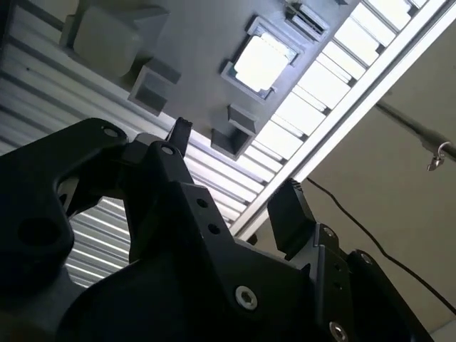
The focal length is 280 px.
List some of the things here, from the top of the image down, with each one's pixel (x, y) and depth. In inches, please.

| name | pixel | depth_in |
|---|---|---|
| grey plastic block | [302, 17] | 9.5 |
| grey fixture board | [197, 39] | 10.9 |
| grey plastic block | [109, 43] | 5.9 |
| grey plastic block | [152, 87] | 11.8 |
| grey plastic block | [244, 130] | 11.3 |
| grey metal rod | [431, 140] | 18.2 |
| metal hook | [438, 159] | 18.0 |

